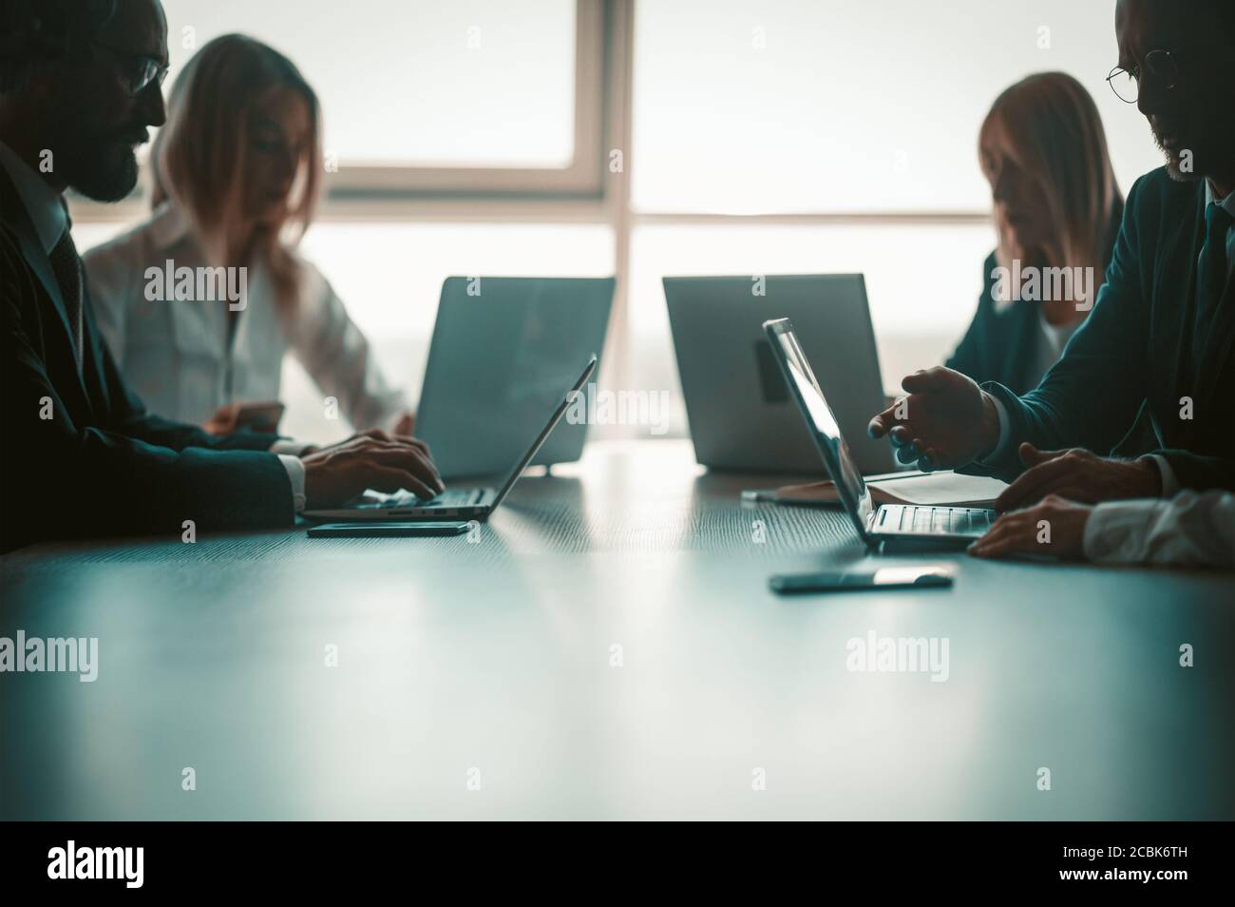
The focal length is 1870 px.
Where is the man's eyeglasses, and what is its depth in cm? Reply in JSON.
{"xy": [136, 69], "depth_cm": 195.4}
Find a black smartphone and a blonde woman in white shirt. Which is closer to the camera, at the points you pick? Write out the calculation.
Black smartphone: pixel (864, 580), depth ≈ 150.0 cm
Blonde woman in white shirt: pixel (233, 227), depth ≈ 268.6 cm
Compare the depths: 150.0 < 268.6
Closer to the camera: black smartphone
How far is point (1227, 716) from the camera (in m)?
1.246
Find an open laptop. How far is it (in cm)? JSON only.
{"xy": [452, 497], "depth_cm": 194.4}
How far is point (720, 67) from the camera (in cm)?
345.7
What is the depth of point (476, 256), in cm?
353.7
